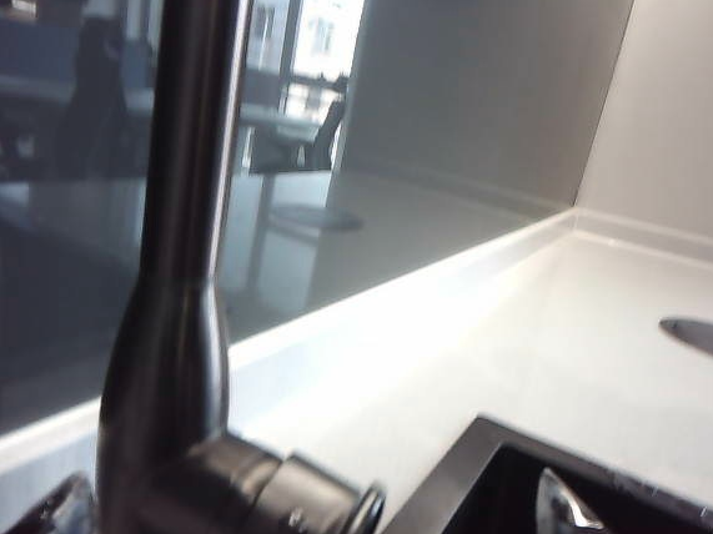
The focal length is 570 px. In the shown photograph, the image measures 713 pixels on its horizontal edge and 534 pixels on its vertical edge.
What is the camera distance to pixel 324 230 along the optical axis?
401 mm

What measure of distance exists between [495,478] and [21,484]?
10.39 inches

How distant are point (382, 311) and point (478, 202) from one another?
24.9 cm

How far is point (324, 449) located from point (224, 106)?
23.6 centimetres

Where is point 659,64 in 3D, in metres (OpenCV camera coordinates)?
(0.572, -0.383, 1.063)

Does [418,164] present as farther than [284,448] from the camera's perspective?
Yes

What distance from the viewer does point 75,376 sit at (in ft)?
0.840

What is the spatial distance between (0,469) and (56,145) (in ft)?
0.405

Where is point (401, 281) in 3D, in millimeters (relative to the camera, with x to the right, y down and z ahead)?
(41, 13, 519)

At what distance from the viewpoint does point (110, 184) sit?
246 millimetres

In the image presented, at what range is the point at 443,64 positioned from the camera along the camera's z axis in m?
0.493

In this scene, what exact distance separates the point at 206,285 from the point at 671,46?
1152 mm

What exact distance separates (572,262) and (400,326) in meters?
0.567

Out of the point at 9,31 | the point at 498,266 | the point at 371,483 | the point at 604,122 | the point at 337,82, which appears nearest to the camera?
the point at 9,31

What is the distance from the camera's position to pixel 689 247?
109.6 cm

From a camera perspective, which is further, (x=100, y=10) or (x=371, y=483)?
(x=371, y=483)

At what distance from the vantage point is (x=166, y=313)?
0.174 m

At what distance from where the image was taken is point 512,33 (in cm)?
60.9

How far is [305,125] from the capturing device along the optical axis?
13.85 inches

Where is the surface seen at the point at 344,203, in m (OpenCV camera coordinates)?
(-0.009, -0.046, 0.414)

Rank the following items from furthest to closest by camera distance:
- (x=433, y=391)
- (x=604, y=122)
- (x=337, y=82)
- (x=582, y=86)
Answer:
(x=604, y=122) > (x=582, y=86) > (x=433, y=391) > (x=337, y=82)

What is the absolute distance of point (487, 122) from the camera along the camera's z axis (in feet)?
2.033

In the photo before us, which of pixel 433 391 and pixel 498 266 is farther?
pixel 498 266
